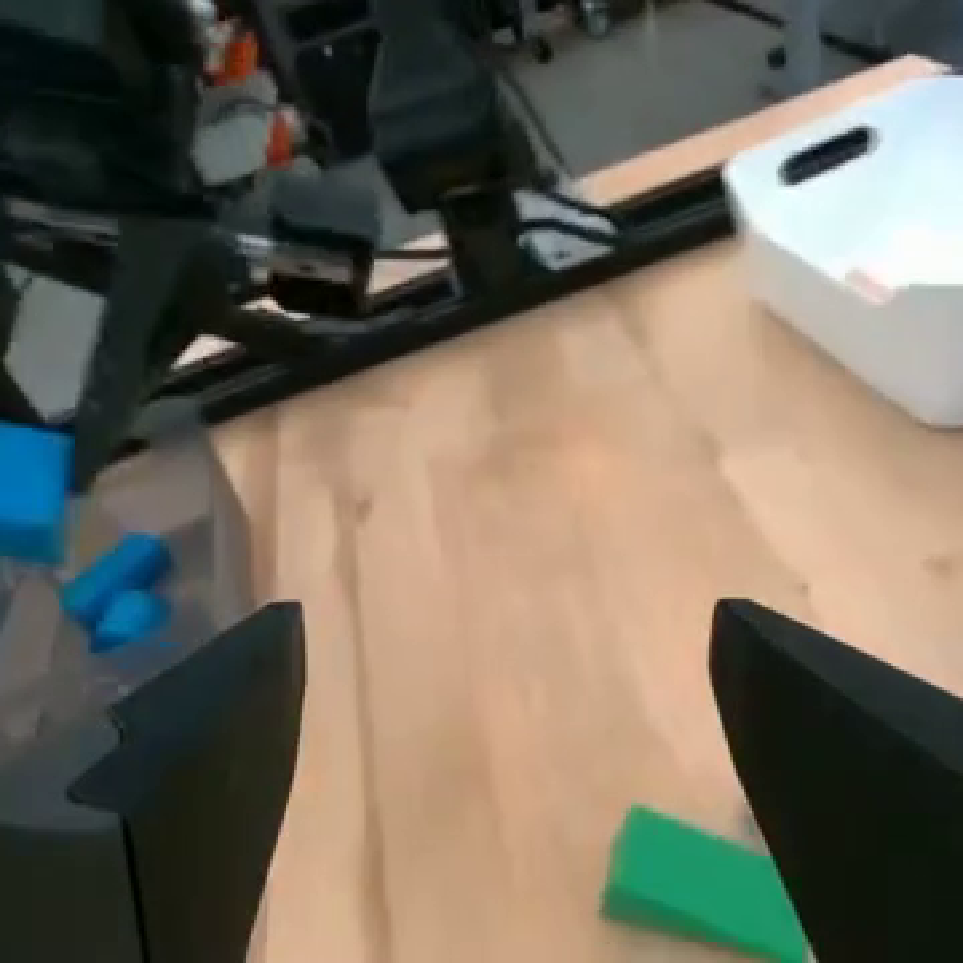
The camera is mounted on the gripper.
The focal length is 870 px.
<question>Judging by the image, which way, down or up, should the green block @ (694,886) go to reach the blue block @ (4,482)?</question>
<answer>up</answer>
<question>Relative to where the grey bin @ (38,686) is, is the blue block @ (4,482) farther from the lens or closer to it?</question>
<answer>closer</answer>
<question>The grey bin @ (38,686) stays where it is. Does the green block @ (694,886) need to be moved left or right to reach it?</question>
<answer>left</answer>
<question>Compared to the green block @ (694,886), does the blue block @ (4,482) lie to the left or the right in this wrist-camera image?</question>
<answer>left</answer>
<question>Picture-wise, does getting the grey bin @ (38,686) to the green block @ (694,886) require moving it down or up?</question>
<answer>down</answer>
<question>If the gripper were moved 7 cm forward, would its fingertips stop short of the green block @ (694,886)? Return a boolean.</question>
<answer>True</answer>
